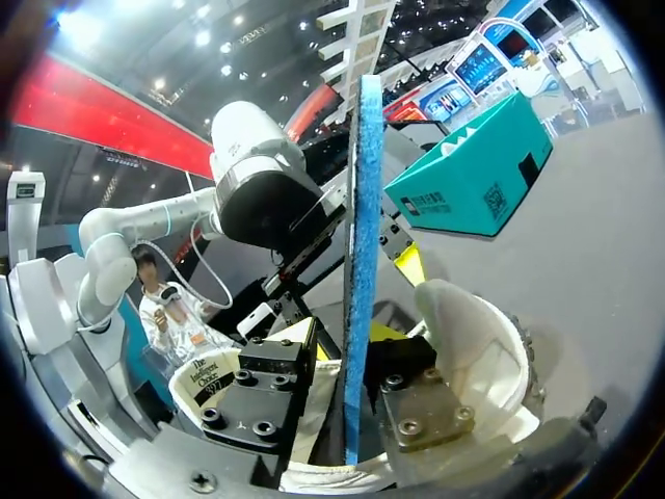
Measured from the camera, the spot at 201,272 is 2.5m away.
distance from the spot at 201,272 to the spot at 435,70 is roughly 8.8m
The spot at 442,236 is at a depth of 0.4m.
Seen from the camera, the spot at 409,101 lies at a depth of 6.0m.
